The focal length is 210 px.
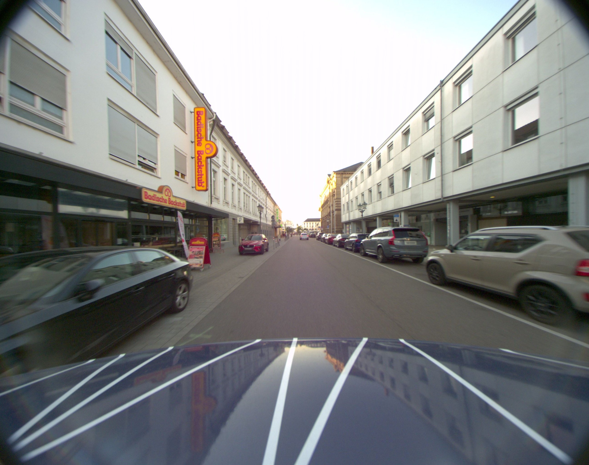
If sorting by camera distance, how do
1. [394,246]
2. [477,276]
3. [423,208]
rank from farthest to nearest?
1. [423,208]
2. [394,246]
3. [477,276]

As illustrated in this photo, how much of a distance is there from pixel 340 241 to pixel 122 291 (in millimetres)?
18366

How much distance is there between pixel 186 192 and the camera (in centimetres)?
1355

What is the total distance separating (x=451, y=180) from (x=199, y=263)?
51.3 feet

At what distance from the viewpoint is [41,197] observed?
710 centimetres

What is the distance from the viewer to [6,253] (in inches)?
246

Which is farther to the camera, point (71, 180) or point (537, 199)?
point (537, 199)

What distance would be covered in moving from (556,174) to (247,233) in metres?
35.6

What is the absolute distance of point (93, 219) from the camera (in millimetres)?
7392

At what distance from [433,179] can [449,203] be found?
2397 mm

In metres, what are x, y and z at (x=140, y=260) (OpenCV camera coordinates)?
(-2.62, 0.44, 3.49)

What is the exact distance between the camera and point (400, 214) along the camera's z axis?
23.8 m

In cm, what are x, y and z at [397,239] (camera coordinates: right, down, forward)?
(447, 19, 907)

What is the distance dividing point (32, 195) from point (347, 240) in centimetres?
1638

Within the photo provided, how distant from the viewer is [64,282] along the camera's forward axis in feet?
10.5

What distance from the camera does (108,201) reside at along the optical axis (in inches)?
265

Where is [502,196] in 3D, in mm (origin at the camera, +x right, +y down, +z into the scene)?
(11849, -2202, 11850)

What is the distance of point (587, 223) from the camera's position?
756cm

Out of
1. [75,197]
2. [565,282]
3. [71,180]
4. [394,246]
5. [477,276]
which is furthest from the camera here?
[394,246]

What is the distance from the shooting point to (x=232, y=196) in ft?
74.9

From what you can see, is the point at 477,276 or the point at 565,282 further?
the point at 477,276

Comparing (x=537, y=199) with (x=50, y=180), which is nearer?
(x=50, y=180)

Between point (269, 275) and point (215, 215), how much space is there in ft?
26.5
